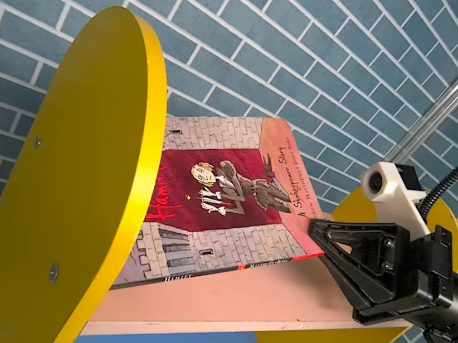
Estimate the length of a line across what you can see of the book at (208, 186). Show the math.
Actual span ≈ 12.4 cm
Opposite edges: (199, 118), (220, 271)
Span in pixels = √((220 − 199)² + (271 − 118)²) = 154 px
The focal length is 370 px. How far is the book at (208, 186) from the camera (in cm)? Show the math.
Depth = focal length × actual span ÷ span in pixels = 370 × 12.4 ÷ 154 = 29.8 cm
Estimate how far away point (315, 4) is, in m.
0.62
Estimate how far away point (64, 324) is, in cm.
20.8
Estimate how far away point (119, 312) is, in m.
0.23
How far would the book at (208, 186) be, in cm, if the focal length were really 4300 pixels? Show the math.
Depth = focal length × actual span ÷ span in pixels = 4300 × 12.4 ÷ 154 = 346.2 cm
